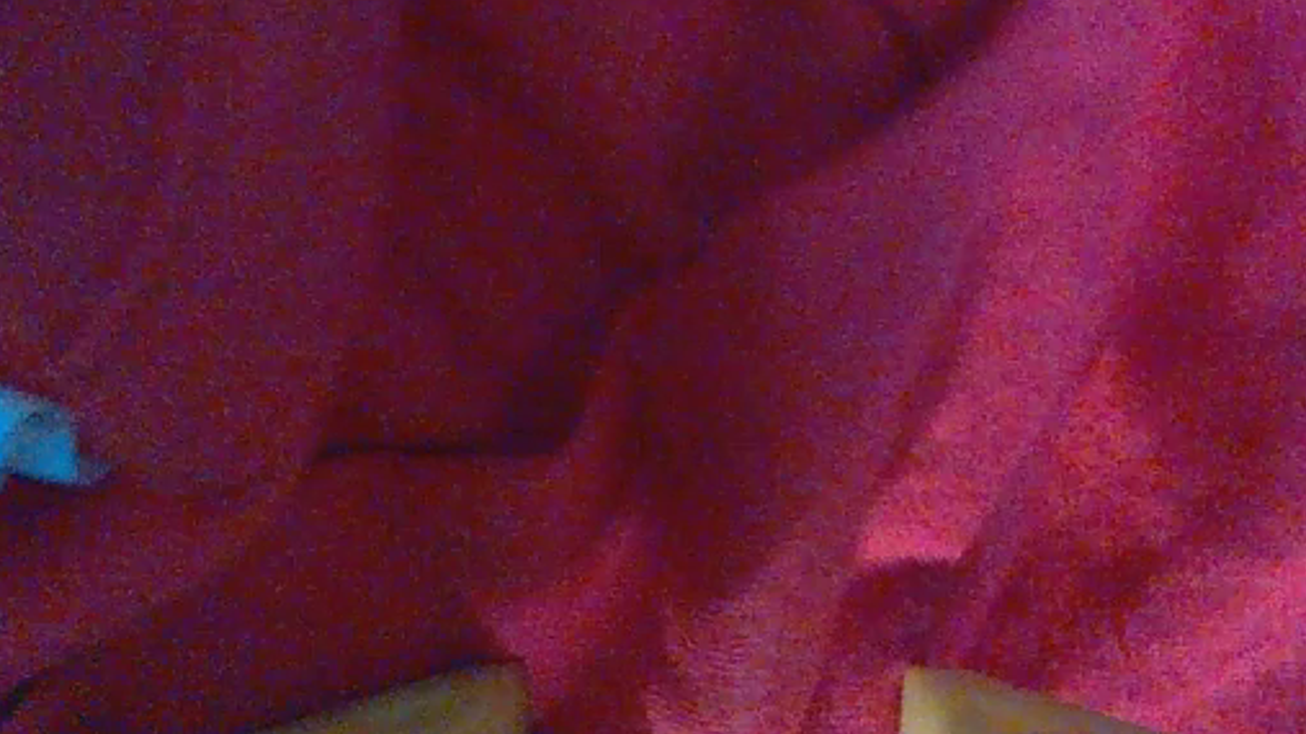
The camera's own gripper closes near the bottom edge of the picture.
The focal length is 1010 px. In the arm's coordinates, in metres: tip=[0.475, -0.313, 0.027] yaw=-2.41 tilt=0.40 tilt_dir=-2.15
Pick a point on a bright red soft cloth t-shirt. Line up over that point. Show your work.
Bright red soft cloth t-shirt: pixel (895, 197)
Where the gripper would land: (711, 717)
Offset right in the image ≈ 0.019 m
Offset up in the image ≈ 0.046 m
Image right, in the arm's axes = (cos(yaw), sin(yaw)) = (cos(-2.41), sin(-2.41)) = (-0.744, -0.668)
Image up, in the arm's axes = (-sin(yaw), cos(yaw)) = (0.668, -0.744)
Move = offset right × image right + offset up × image up = 0.019 × (-0.744, -0.668) + 0.046 × (0.668, -0.744) = (0.017, -0.047) m
New position = tip + move = (0.475, -0.313) + (0.017, -0.047) = (0.492, -0.360) m
Length of the move = √(0.017² + (-0.047)²) = 0.050 m
Already lined up (within 0.02 m)? 0.050 ≥ 0.02, so no
